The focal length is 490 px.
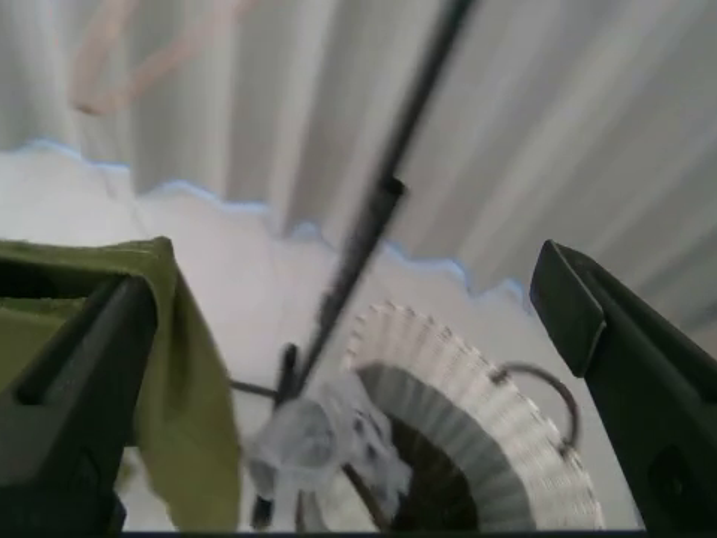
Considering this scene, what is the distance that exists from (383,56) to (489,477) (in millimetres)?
818

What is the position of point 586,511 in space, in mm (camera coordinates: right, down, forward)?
(302, 324, 666)

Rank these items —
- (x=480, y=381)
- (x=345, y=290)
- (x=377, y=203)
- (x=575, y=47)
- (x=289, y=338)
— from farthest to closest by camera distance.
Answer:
1. (x=289, y=338)
2. (x=575, y=47)
3. (x=480, y=381)
4. (x=345, y=290)
5. (x=377, y=203)

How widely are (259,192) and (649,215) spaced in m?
0.990

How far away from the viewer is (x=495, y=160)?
45.87 inches

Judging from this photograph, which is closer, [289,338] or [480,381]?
[480,381]

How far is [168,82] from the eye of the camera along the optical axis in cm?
112.0

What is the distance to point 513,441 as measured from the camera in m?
0.782

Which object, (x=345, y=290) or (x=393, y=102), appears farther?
(x=393, y=102)

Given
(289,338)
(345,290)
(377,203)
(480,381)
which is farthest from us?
(289,338)

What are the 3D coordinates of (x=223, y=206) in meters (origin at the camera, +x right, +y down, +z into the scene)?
(-0.394, -0.180, 1.375)

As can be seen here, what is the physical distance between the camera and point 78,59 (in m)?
1.091

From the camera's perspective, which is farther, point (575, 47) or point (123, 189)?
point (123, 189)

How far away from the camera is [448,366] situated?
80.7 cm

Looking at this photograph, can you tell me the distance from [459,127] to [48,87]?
1.035 m

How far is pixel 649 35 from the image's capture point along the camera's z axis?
887 millimetres

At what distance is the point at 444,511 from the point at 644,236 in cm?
84.1

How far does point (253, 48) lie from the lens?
1.024m

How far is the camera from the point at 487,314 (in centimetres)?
145.3

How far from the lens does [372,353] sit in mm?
865

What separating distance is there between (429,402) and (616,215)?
67.9 centimetres

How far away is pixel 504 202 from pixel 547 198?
11.2 centimetres

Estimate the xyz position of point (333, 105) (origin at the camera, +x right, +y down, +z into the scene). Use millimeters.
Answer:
(-57, -364, 1075)
